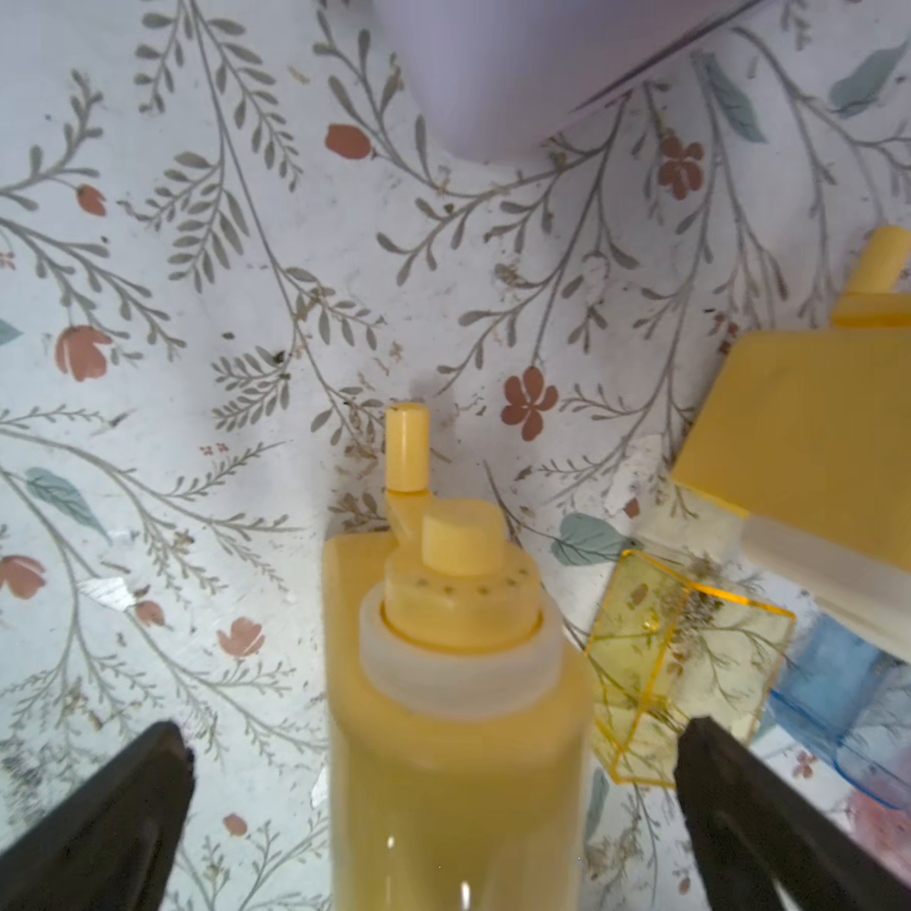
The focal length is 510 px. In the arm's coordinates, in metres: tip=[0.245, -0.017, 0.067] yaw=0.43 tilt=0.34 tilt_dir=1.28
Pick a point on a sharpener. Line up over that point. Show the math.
Sharpener: at (447, 717)
Spot straight below the gripper: (447, 745)
Gap right in the picture ≈ -0.004 m
Gap up in the picture ≈ 0.018 m
Picture right, in the arm's axes = (cos(yaw), sin(yaw)) = (cos(0.43), sin(0.43)) = (0.909, 0.417)
Picture up, in the arm's axes = (-sin(yaw), cos(yaw)) = (-0.417, 0.909)
Move = gap right × picture right + gap up × picture up = -0.004 × (0.909, 0.417) + 0.018 × (-0.417, 0.909) = (-0.011, 0.015) m
New position = tip + move = (0.245, -0.017) + (-0.011, 0.015) = (0.234, -0.002) m
Length of the move = √((-0.011)² + 0.015²) = 0.019 m
Lined up before the move (within 0.02 m)? 0.019 < 0.02, so yes
